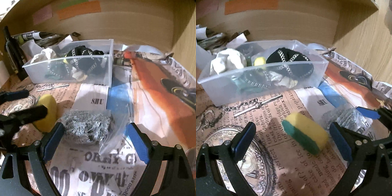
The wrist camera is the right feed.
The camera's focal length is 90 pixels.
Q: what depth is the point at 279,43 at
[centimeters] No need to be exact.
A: 26 cm
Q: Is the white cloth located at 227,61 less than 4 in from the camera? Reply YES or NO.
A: NO
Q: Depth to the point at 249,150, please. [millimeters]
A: 111 mm
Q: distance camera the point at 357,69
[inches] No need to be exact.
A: 13 in
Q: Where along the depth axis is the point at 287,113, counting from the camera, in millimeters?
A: 168 mm
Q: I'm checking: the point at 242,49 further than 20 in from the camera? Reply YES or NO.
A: NO
